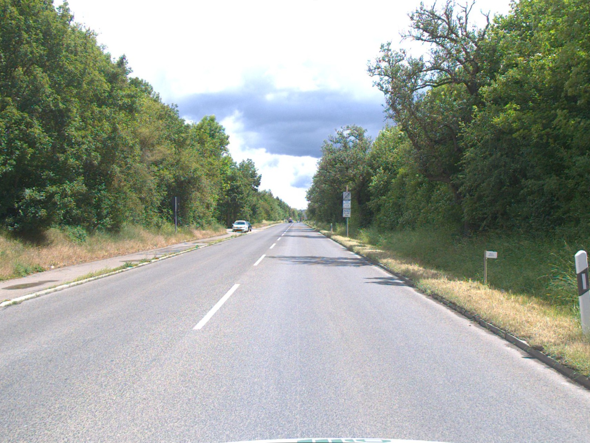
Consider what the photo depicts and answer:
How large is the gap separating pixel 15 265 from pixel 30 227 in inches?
182

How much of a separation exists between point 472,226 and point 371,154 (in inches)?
1159

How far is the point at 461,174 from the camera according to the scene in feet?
70.1

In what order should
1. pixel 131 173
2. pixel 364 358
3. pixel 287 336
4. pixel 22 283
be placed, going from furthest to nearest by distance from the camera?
pixel 131 173, pixel 22 283, pixel 287 336, pixel 364 358

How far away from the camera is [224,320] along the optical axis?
29.5 ft

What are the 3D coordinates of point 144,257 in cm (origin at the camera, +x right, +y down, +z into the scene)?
(-651, 149, 2595)

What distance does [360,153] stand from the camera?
51.5 metres

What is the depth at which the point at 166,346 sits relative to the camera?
23.7ft

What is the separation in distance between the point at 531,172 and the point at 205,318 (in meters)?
12.4

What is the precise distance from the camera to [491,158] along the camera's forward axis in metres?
18.4

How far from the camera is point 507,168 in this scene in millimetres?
18790

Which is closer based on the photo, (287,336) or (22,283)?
(287,336)

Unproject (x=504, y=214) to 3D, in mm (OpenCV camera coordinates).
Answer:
(7282, -224, 20500)

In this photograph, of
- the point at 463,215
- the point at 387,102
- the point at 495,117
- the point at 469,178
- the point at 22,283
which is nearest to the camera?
the point at 22,283

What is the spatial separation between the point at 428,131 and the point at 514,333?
14872 mm

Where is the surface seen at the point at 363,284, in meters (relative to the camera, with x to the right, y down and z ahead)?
(1.63, 1.44, 14.19)

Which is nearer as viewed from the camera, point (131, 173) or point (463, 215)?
point (463, 215)

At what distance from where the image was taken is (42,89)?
20476 mm

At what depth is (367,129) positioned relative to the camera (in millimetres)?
55221

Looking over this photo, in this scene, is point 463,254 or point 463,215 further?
point 463,215

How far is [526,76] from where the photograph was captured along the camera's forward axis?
18.2m

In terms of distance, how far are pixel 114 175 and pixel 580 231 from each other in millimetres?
22800

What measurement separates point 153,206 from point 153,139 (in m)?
5.19
